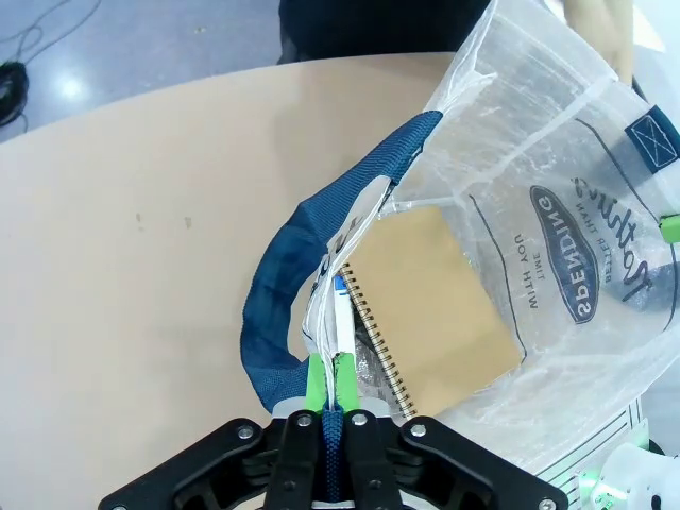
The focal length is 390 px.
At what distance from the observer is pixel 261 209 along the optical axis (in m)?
0.388

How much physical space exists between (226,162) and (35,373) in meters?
0.308

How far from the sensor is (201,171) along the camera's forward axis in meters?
0.384

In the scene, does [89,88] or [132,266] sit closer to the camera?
[132,266]

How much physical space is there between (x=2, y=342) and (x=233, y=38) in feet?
5.188

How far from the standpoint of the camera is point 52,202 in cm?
34.4

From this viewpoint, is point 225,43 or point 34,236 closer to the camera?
point 34,236

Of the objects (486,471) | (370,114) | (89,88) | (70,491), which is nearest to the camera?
(486,471)

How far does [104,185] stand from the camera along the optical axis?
36.0 centimetres

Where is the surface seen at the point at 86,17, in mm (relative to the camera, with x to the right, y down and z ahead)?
(-1227, -1229, 1357)

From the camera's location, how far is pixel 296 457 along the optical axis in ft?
0.280

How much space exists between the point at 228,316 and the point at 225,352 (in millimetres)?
35

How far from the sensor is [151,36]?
1.394 meters

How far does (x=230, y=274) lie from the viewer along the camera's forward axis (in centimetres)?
36.8

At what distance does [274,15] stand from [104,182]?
5.171 ft

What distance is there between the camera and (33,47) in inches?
50.05

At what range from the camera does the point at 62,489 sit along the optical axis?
0.922 ft

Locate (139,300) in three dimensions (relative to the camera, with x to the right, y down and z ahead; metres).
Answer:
(-0.188, 0.036, 0.345)

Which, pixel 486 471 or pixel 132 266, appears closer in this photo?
pixel 486 471

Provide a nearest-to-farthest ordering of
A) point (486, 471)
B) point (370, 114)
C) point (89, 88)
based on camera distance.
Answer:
point (486, 471), point (370, 114), point (89, 88)

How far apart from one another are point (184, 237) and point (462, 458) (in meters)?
0.343

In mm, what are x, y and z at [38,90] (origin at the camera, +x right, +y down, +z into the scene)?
(-1307, -769, 1234)

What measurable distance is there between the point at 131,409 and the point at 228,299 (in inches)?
5.86
